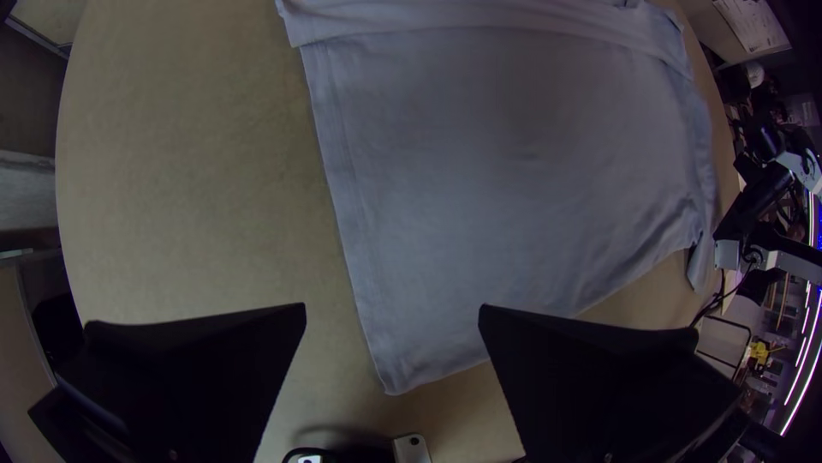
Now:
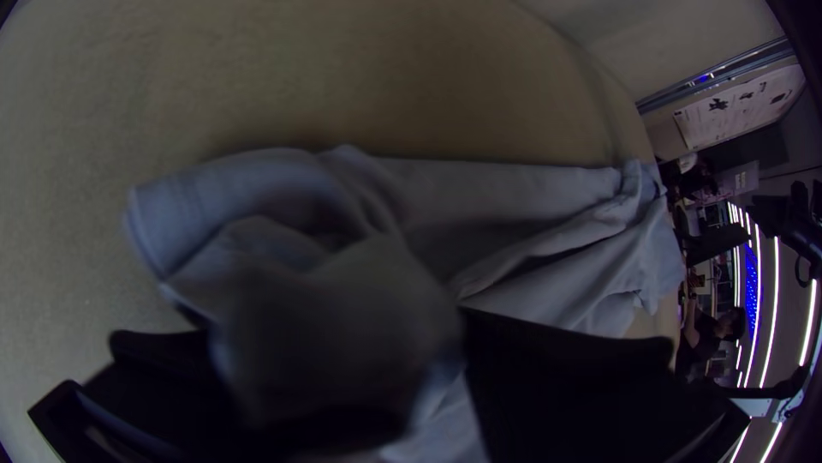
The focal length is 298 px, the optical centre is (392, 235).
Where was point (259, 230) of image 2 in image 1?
out of view
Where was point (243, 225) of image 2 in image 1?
out of view
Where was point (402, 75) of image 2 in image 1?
out of view
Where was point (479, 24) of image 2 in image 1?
out of view
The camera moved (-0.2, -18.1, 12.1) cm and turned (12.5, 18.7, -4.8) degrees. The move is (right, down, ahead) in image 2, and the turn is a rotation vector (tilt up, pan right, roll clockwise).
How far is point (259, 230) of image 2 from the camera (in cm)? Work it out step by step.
Same point in image 1: out of view, so can't triangulate
Depth by eye ≈ 8.8 cm
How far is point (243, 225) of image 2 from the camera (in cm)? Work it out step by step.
Same point in image 1: out of view, so can't triangulate
Depth by eye ≈ 8.7 cm
